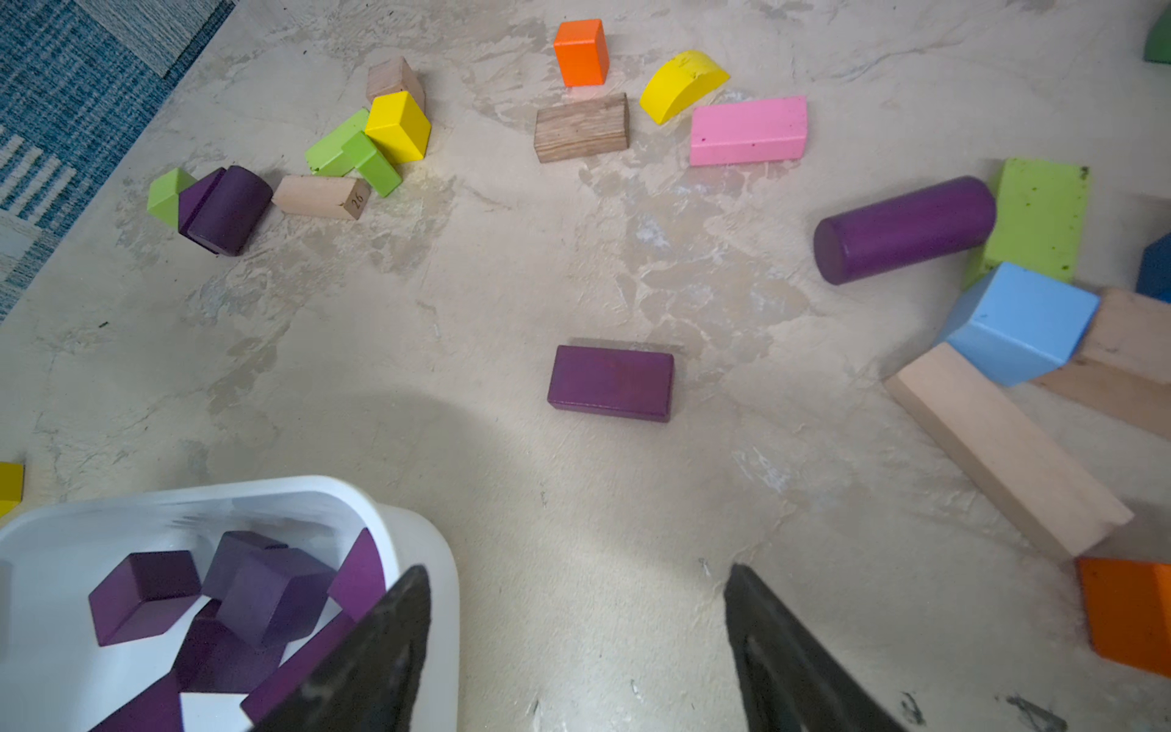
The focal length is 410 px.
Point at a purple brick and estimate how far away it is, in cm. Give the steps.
Position in the image: (612, 382)
Opposite edges: (552, 377), (671, 388)
Span in the image = sqrt((671 - 552)**2 + (388 - 377)**2) = 120 px
True span ~ 5.9 cm
Distance from the camera = focal length * true span / span in the image = 410 * 5.9 / 120 = 20.2 cm
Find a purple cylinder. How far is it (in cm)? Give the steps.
Position in the image: (924, 224)
Opposite edges: (896, 198), (914, 263)
Span in the image = sqrt((914 - 896)**2 + (263 - 198)**2) = 67 px
True span ~ 2.8 cm
Distance from the camera = focal length * true span / span in the image = 410 * 2.8 / 67 = 17.1 cm
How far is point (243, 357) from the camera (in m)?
0.29
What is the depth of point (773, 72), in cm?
25.5
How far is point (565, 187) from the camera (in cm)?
26.6
